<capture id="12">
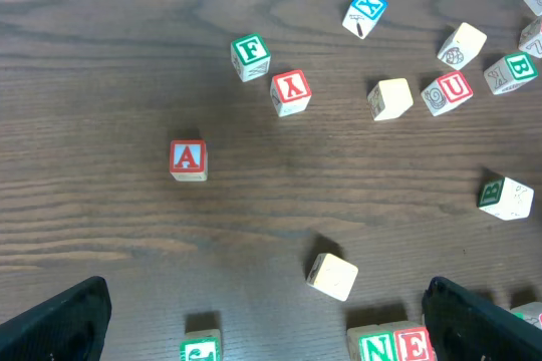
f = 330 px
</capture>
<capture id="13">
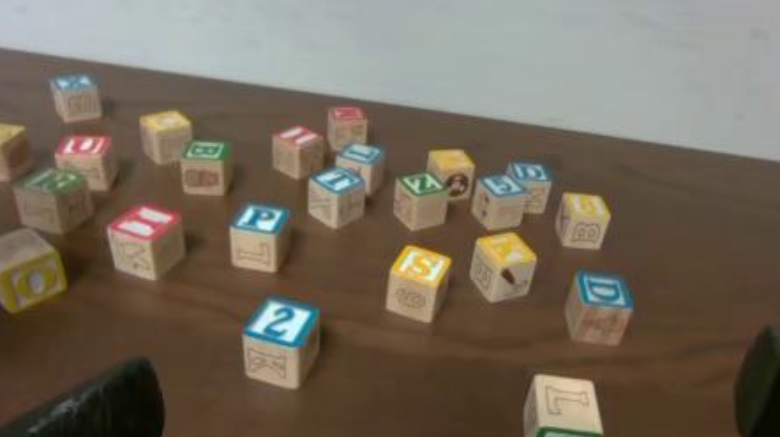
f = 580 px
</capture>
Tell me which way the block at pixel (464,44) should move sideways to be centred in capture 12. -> left
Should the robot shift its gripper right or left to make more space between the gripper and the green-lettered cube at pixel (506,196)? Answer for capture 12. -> left
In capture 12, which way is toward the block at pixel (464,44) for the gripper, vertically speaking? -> up
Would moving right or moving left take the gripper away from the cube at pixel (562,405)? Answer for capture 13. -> left
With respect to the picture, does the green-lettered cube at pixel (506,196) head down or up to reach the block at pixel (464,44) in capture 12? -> up
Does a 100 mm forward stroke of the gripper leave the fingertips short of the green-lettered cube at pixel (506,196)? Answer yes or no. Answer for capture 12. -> yes
